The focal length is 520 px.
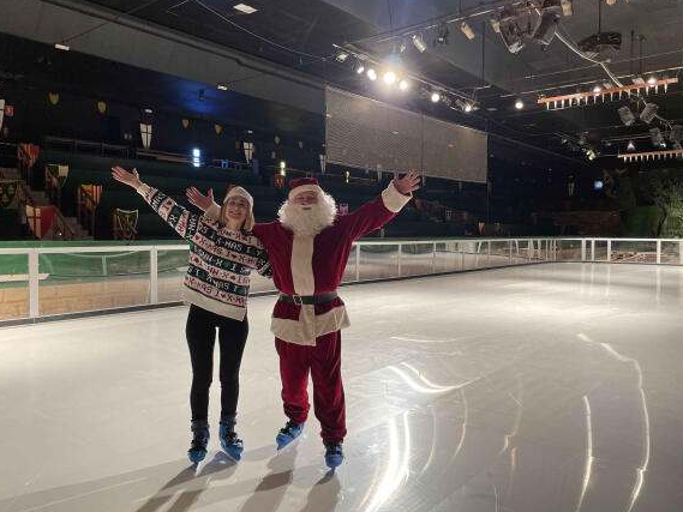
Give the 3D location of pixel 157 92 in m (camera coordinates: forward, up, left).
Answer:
(11.79, 3.73, 4.19)

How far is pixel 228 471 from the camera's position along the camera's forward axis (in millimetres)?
1900

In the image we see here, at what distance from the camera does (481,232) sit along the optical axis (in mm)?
17851

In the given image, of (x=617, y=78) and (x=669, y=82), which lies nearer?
(x=669, y=82)

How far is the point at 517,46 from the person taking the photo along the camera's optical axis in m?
6.26

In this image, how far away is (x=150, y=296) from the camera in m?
5.67

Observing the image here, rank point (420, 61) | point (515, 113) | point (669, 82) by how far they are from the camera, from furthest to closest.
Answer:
point (515, 113) > point (420, 61) > point (669, 82)

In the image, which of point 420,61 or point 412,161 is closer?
point 420,61

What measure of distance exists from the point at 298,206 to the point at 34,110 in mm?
13298

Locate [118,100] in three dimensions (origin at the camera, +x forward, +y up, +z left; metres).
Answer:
(13.71, 4.14, 5.92)

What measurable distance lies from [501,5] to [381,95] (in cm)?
477

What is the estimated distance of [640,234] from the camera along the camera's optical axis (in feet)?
63.9

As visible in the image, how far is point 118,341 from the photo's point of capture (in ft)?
13.5

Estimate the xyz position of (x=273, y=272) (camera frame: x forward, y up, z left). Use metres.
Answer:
(2.04, -0.07, 0.27)

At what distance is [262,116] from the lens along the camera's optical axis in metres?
14.0

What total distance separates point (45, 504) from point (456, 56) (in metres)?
8.71

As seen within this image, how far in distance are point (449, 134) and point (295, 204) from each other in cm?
979

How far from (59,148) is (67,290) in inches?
367

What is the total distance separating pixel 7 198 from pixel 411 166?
7180mm

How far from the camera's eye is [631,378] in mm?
3116

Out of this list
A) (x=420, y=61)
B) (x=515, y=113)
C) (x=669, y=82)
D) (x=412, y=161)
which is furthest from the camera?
(x=515, y=113)

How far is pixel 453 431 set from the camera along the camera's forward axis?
7.48ft

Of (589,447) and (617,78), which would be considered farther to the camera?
(617,78)
